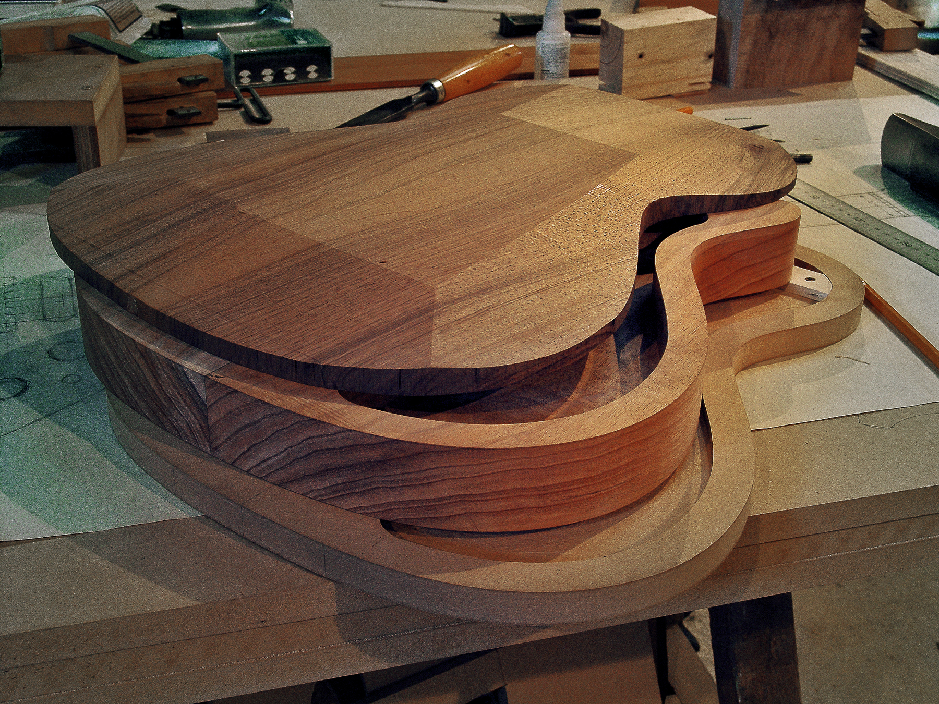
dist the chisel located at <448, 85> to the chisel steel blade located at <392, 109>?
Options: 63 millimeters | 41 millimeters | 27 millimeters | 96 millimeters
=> 96 millimeters
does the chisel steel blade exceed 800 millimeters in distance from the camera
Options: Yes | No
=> Yes
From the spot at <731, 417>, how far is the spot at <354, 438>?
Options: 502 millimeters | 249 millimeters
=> 249 millimeters
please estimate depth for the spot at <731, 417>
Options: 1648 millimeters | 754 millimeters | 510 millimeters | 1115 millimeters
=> 754 millimeters
